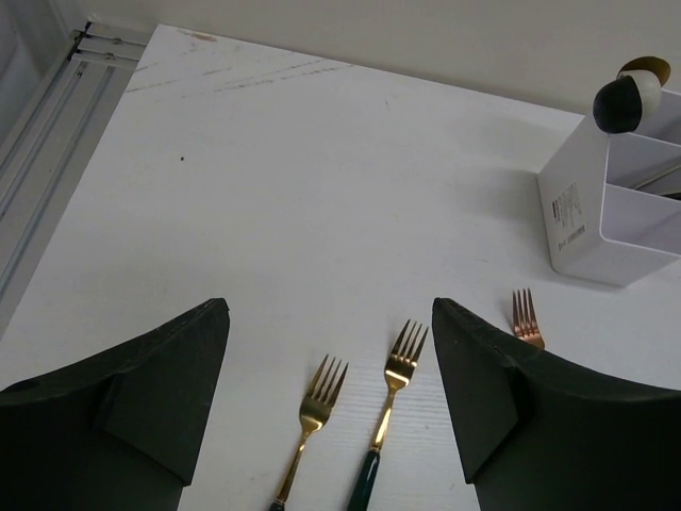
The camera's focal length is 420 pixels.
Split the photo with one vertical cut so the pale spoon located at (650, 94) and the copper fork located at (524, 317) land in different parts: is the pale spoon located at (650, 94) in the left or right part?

right

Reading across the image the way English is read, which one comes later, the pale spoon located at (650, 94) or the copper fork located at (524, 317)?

the pale spoon

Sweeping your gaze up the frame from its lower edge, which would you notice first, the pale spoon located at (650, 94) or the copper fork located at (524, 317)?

the copper fork

